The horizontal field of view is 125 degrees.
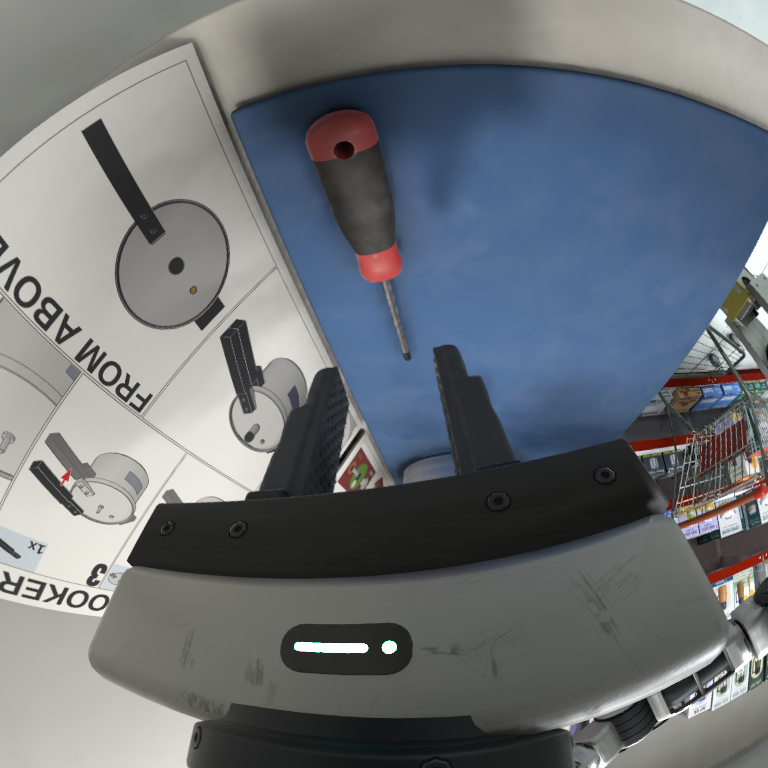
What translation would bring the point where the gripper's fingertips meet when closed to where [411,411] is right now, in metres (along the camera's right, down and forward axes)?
(0.028, 0.033, 0.233)

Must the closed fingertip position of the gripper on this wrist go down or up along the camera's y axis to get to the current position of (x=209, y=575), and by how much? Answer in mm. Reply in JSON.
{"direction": "down", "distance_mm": 40}

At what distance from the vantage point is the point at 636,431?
1877 mm

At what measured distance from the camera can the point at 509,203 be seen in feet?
0.569

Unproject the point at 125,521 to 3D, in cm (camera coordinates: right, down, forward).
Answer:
(-17.1, 9.1, 17.8)

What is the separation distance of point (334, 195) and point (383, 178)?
0.024 meters

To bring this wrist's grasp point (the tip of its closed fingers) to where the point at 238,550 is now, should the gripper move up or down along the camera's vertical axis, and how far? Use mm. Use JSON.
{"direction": "down", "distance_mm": 35}

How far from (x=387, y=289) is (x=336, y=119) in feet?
0.377

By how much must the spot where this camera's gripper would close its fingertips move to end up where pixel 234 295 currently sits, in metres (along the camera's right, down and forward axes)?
(-0.095, -0.052, 0.050)

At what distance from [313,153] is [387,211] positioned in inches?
1.87

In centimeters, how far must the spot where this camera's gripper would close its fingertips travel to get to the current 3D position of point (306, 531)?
9.9

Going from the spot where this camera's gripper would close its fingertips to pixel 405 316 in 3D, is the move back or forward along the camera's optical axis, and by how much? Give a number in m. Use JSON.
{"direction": "forward", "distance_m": 0.107}

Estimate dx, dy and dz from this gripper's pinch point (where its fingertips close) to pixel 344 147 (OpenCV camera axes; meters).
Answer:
(-0.021, -0.107, -0.014)

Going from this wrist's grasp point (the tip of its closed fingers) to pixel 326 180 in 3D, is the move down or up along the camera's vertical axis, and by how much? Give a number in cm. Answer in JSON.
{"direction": "up", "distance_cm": 8.9}

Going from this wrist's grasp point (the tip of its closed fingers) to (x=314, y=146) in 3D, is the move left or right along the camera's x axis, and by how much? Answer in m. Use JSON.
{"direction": "left", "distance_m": 0.032}

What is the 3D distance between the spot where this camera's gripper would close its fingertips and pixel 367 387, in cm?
19.6

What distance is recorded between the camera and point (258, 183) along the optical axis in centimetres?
16.9

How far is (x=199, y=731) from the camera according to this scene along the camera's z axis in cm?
2.6

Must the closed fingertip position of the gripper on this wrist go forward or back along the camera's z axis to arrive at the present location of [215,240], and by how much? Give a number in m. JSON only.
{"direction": "forward", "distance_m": 0.021}

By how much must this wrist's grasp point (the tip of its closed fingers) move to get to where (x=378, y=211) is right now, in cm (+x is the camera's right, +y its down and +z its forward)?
(-0.5, -8.0, 0.5)
